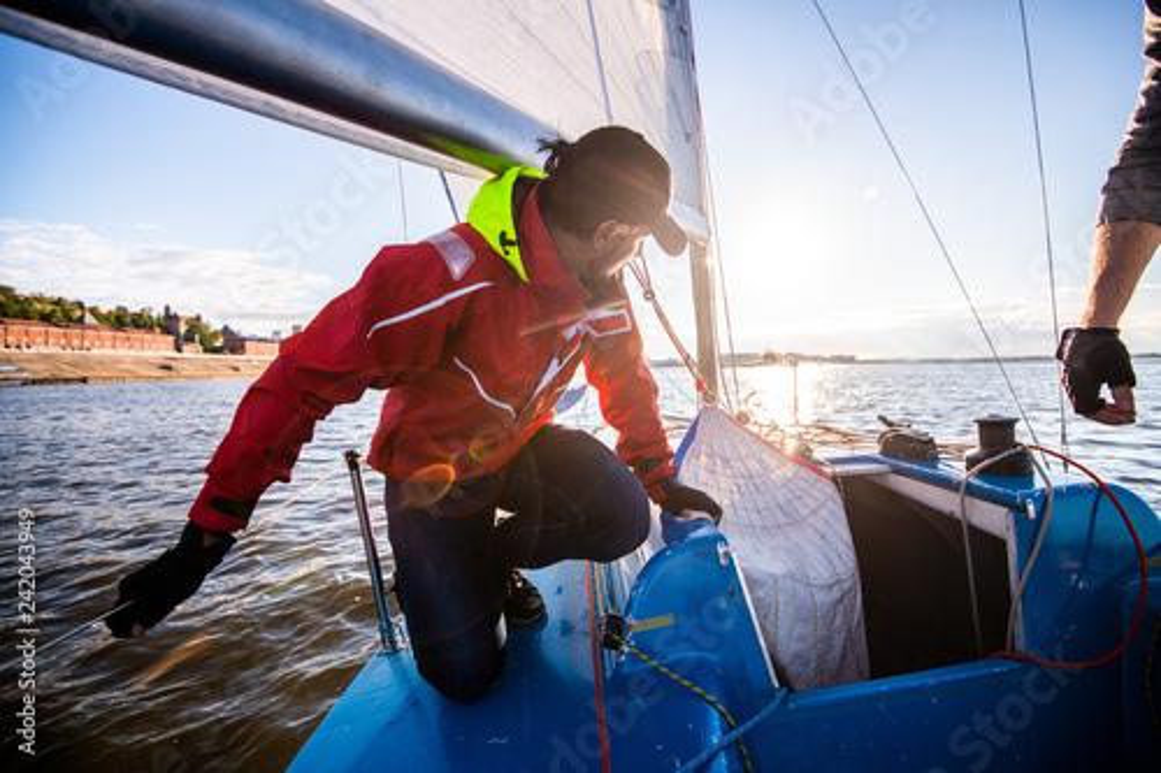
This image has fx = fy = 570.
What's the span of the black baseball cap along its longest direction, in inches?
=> 10.5in
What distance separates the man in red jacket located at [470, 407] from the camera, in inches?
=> 45.2in
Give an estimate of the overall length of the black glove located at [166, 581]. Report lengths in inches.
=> 7.9in
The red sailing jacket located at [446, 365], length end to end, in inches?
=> 33.4in
